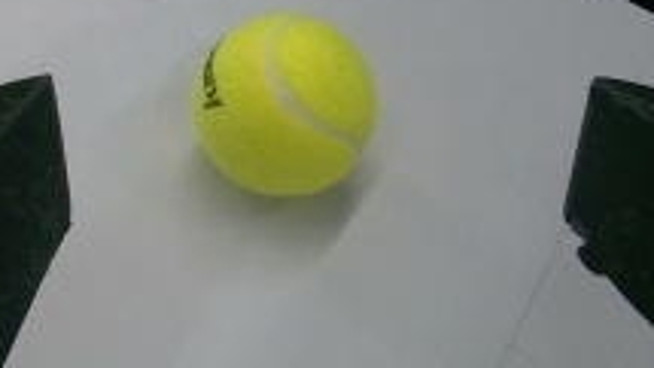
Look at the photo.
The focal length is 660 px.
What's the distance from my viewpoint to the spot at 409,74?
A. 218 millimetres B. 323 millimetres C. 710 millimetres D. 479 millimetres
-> B
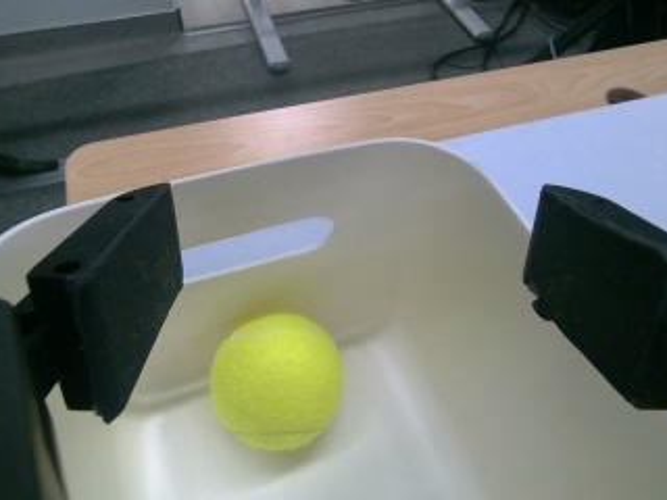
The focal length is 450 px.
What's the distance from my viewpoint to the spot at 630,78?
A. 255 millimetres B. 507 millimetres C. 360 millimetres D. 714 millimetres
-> B
